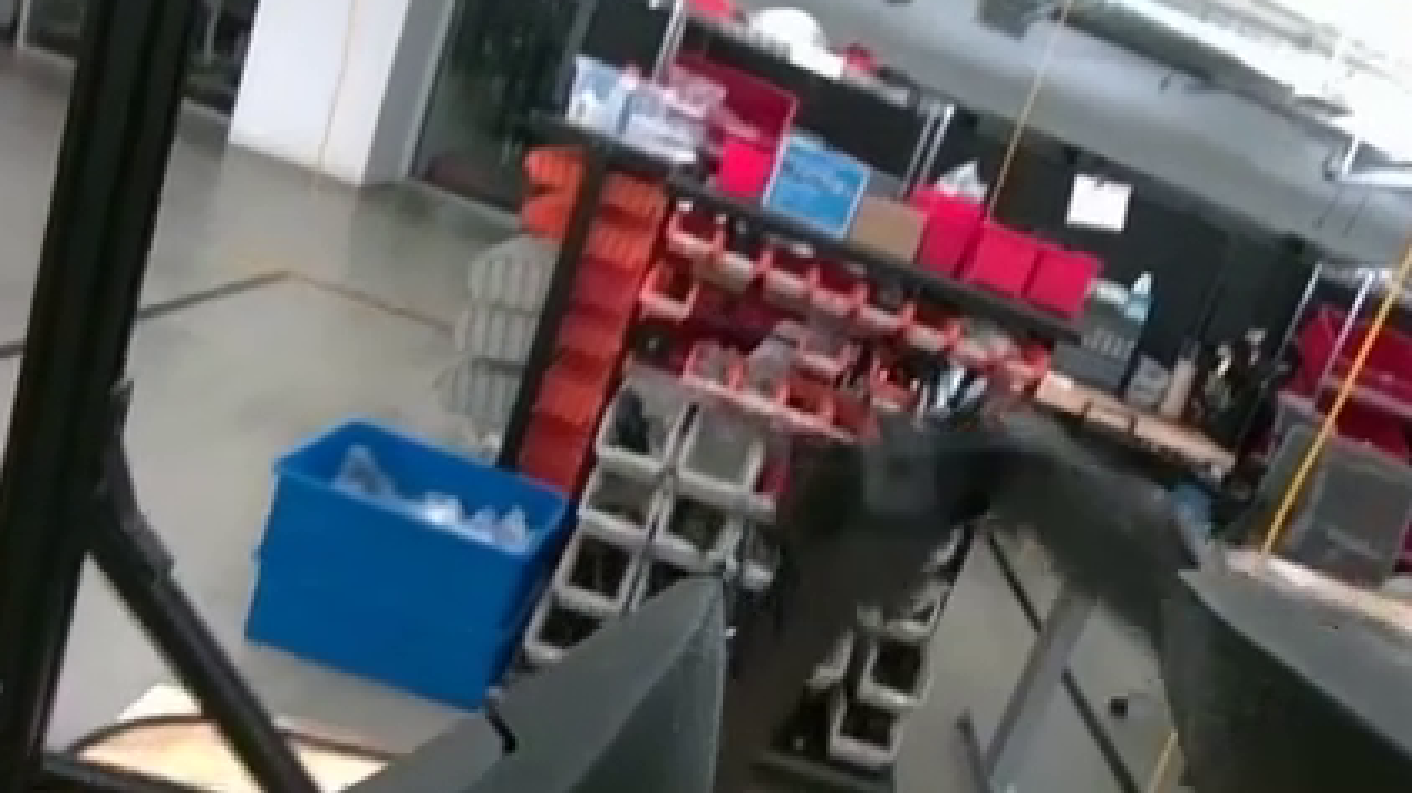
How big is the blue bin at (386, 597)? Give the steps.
True size ≈ 54.2 cm
Opposite edges: (269, 518), (530, 603)
Size in the image = √((530 − 269)² + (603 − 518)²) = 274 px
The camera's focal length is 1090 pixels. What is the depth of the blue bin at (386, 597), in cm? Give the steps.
Distance = focal length × true size ÷ size in the image = 1090 × 54.2 ÷ 274 = 215.6 cm
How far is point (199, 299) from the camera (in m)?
3.864
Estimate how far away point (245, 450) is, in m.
2.934
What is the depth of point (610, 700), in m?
0.075
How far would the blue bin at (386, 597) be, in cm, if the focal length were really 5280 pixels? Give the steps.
Distance = focal length × true size ÷ size in the image = 5280 × 54.2 ÷ 274 = 1044.4 cm
